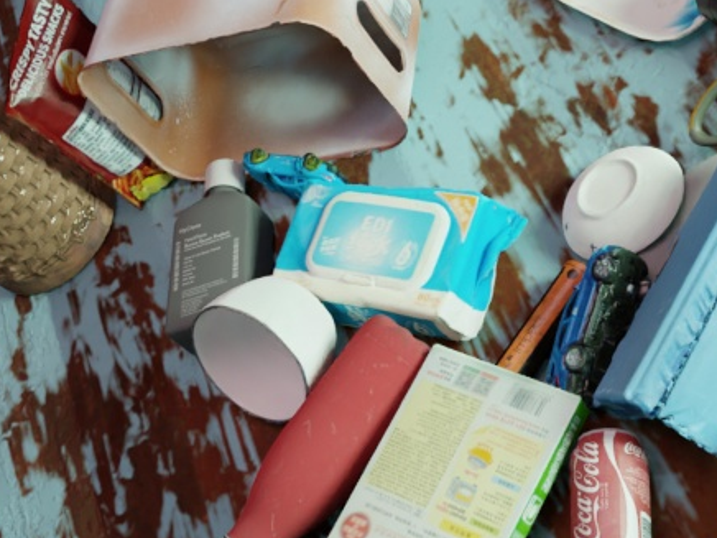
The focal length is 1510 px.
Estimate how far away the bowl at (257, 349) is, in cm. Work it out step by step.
Endpoints: (301, 285), (229, 400)
Real span: about 10.8 cm
Span in pixels = sqrt((301 - 229)^2 + (400 - 285)^2) = 136 px
Depth = focal length * real span / span in pixels = 1510 * 10.8 / 136 = 119.9 cm
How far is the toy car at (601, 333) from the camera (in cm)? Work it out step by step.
Endpoints: (629, 250), (561, 388)
Real span: about 11.2 cm
Span in pixels = sqrt((629 - 561)^2 + (388 - 250)^2) = 154 px
Depth = focal length * real span / span in pixels = 1510 * 11.2 / 154 = 109.8 cm
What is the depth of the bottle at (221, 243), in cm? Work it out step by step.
Endpoints: (210, 165), (192, 351)
Real span: about 16.3 cm
Span in pixels = sqrt((210 - 192)^2 + (351 - 165)^2) = 187 px
Depth = focal length * real span / span in pixels = 1510 * 16.3 / 187 = 131.6 cm
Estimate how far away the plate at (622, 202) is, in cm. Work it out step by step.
Endpoints: (564, 202), (682, 202)
Real span: about 9.0 cm
Span in pixels = 682 - 564 = 118 px
Depth = focal length * real span / span in pixels = 1510 * 9.0 / 118 = 115.2 cm
